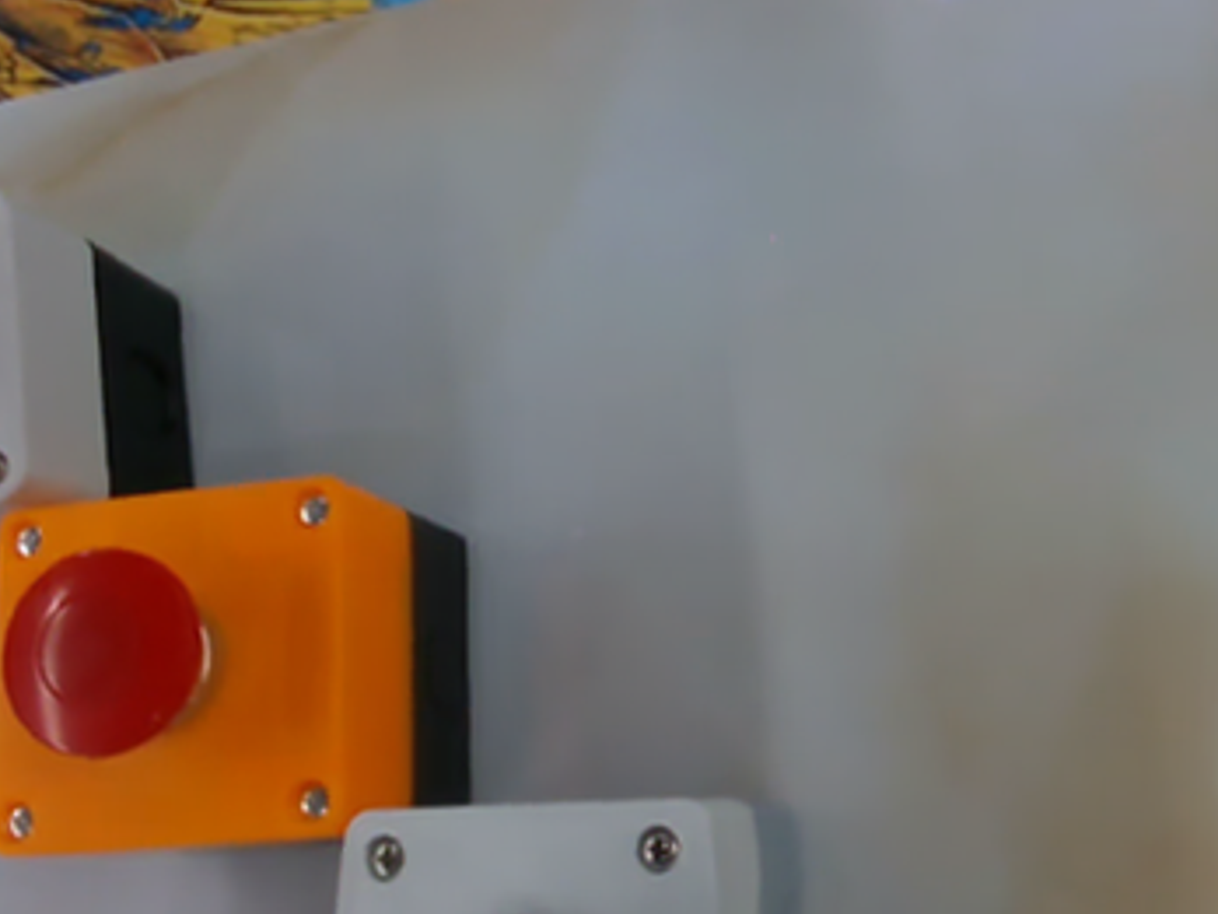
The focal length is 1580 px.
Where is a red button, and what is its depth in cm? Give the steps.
Pixel: (106, 635)
Edge pixels: (103, 551), (103, 754)
Span in pixels = 754 - 551 = 203 px
Actual span ≈ 3.9 cm
Distance = focal length × actual span / span in pixels = 1580 × 3.9 / 203 = 30.4 cm
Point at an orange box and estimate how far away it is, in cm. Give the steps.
Pixel: (232, 625)
Edge pixels: (214, 490), (234, 843)
Span in pixels = √((234 - 214)² + (843 - 490)²) = 354 px
Actual span ≈ 7.1 cm
Distance = focal length × actual span / span in pixels = 1580 × 7.1 / 354 = 31.7 cm
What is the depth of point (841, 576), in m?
0.358
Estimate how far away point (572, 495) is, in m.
0.377
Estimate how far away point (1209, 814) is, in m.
0.330
